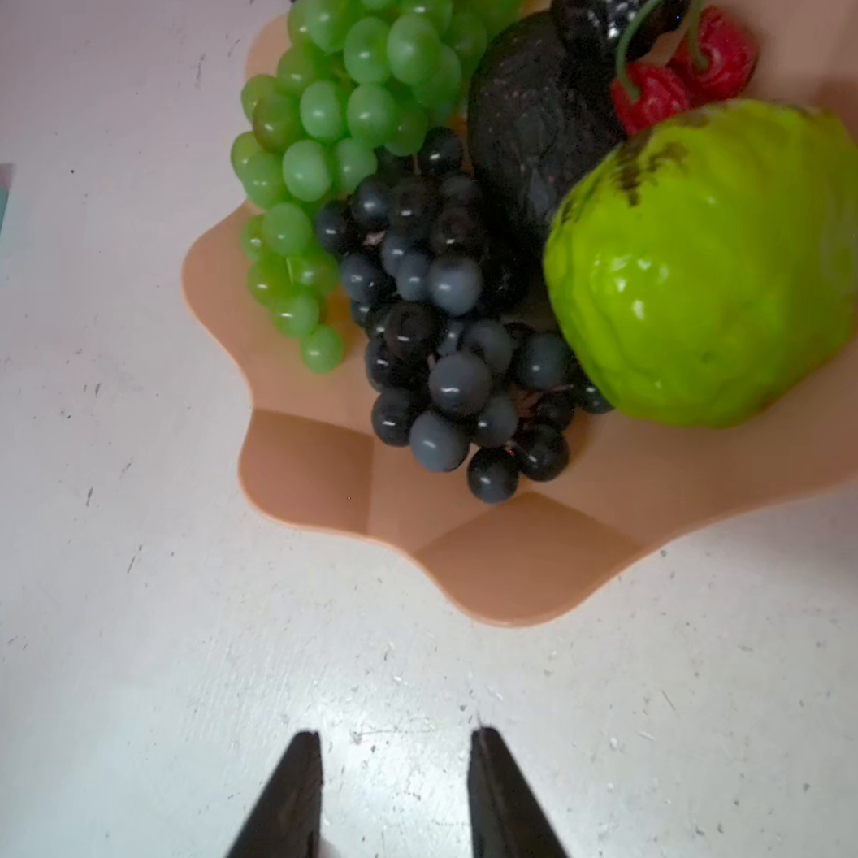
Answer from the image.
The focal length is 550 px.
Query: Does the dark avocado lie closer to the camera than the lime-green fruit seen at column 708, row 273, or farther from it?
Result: farther
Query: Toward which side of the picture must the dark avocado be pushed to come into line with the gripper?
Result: left
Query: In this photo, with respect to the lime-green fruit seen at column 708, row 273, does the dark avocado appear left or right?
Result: left
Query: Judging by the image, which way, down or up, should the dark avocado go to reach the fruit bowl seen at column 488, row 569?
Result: down
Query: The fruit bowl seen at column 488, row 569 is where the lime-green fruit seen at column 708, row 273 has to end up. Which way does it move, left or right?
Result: left
